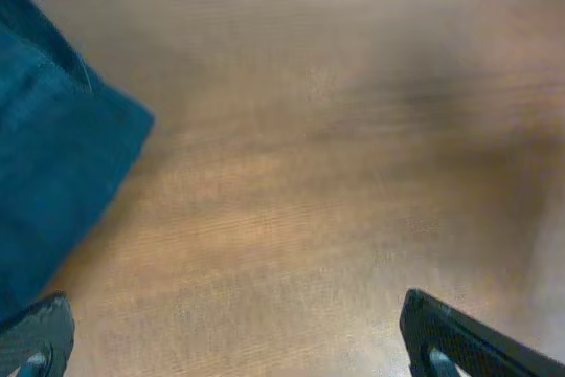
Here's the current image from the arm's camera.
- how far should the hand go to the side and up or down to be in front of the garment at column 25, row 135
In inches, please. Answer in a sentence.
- Shift 4.8 inches to the left and 0.6 inches up.
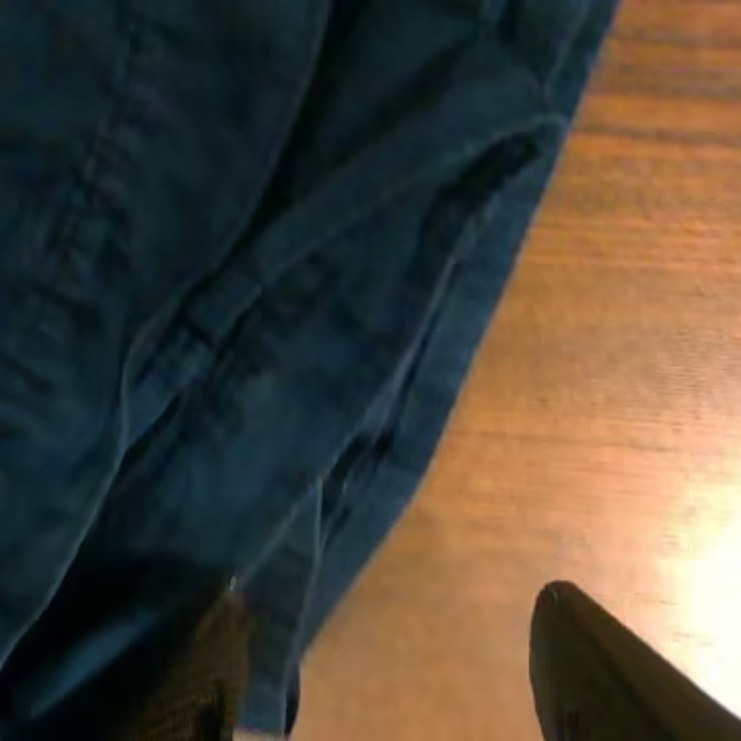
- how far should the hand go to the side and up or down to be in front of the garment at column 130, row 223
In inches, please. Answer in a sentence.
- Shift 2.7 inches to the left and 1.3 inches up.
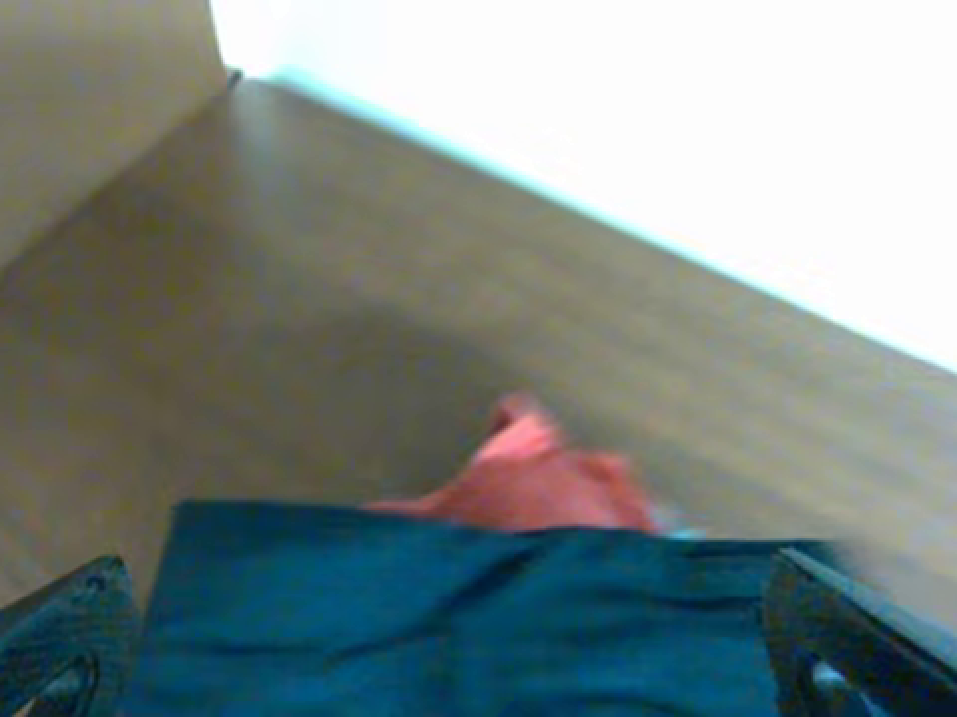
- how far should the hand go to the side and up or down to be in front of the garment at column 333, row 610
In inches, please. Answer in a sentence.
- Shift 2.2 inches to the left and 6.6 inches down.
